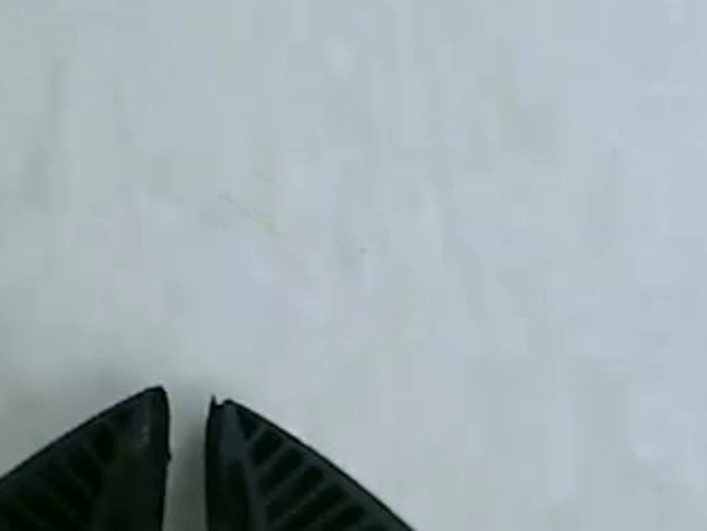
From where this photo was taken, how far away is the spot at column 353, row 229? 12.5 cm.
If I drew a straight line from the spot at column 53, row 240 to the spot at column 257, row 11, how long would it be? 3.9 cm.
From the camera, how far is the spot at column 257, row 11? 12.7 cm.
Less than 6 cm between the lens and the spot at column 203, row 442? No.
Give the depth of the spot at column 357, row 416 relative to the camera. 12.2 cm.
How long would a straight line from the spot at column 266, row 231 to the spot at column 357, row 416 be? 2.6 cm.
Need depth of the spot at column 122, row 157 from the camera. 12.4 cm.
